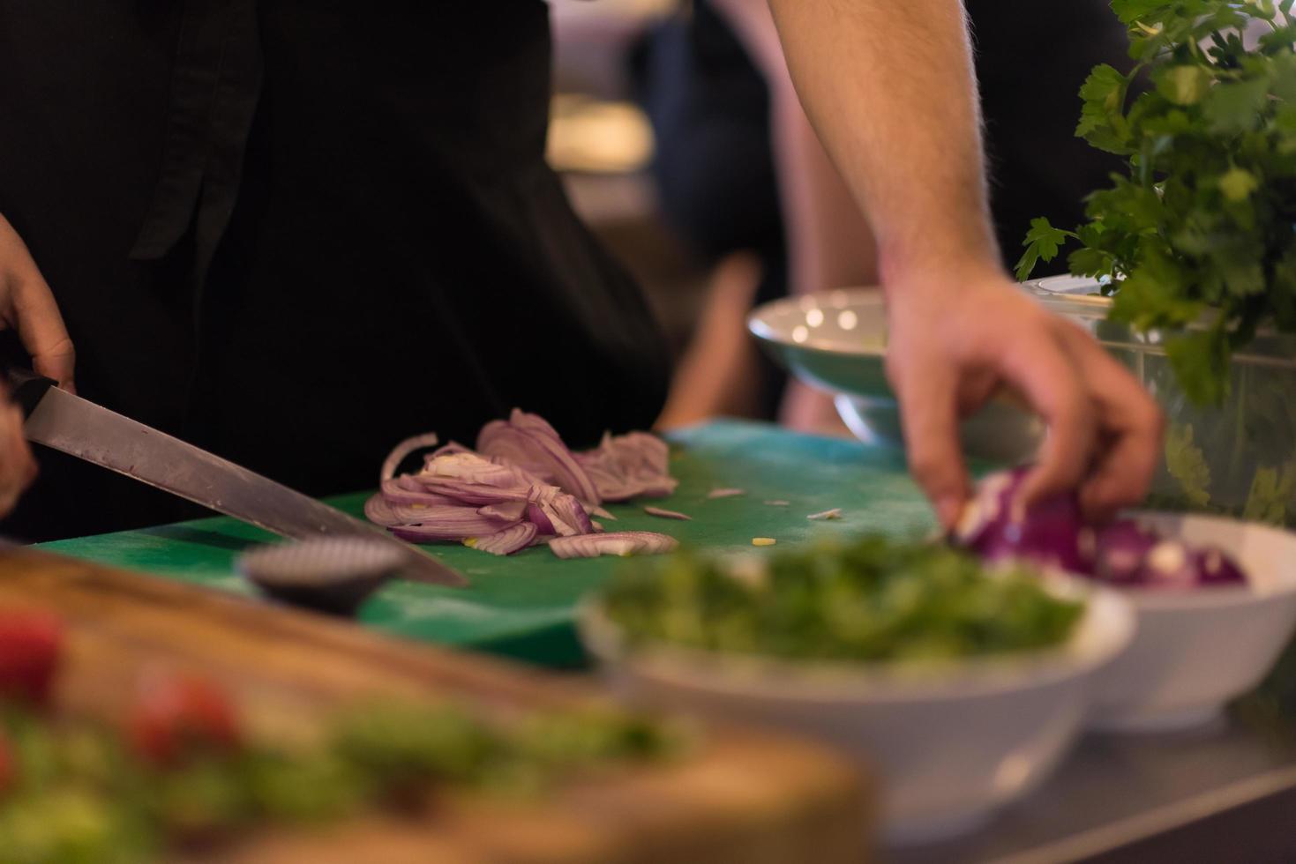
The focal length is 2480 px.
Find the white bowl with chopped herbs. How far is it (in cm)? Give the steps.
Position in the image: (872, 662)
Edges: (580, 615), (1086, 697)
Apparent size = sqrt((1086 - 580)^2 + (697 - 615)^2) = 513 px
True size ≈ 16.2 cm
Distance = focal length * true size / apparent size = 2480 * 16.2 / 513 = 78.3 cm
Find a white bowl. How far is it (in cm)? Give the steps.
Position in the image: (898, 709)
Edges: (615, 689), (1081, 725)
Apparent size = sqrt((1081 - 615)^2 + (725 - 689)^2) = 467 px
True size ≈ 14.6 cm
Distance = focal length * true size / apparent size = 2480 * 14.6 / 467 = 77.5 cm
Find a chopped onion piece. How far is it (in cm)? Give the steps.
Position in the image: (612, 544)
Edges: (550, 547), (677, 541)
Apparent size = sqrt((677 - 550)^2 + (547 - 541)^2) = 127 px
True size ≈ 5.9 cm
Distance = focal length * true size / apparent size = 2480 * 5.9 / 127 = 115.2 cm
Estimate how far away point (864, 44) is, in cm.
114.2
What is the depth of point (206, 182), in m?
1.318
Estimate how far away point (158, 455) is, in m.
1.129
